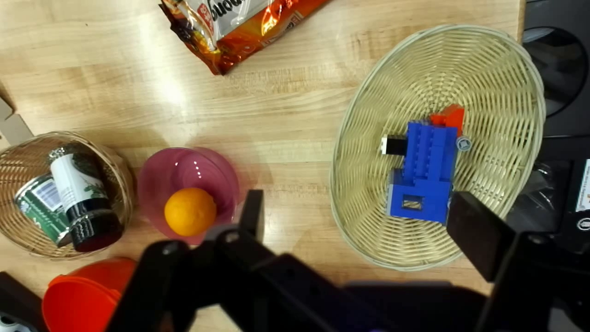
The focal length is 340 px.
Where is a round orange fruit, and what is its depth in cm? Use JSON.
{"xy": [189, 211], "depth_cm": 36.2}
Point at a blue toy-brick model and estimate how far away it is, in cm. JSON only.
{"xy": [429, 175], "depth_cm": 29.3}
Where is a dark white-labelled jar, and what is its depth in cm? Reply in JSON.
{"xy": [80, 188], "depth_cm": 37.8}
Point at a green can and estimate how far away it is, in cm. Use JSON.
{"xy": [44, 207], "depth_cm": 39.3}
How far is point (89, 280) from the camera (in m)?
0.398
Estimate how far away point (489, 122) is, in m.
0.312
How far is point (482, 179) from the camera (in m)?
0.324
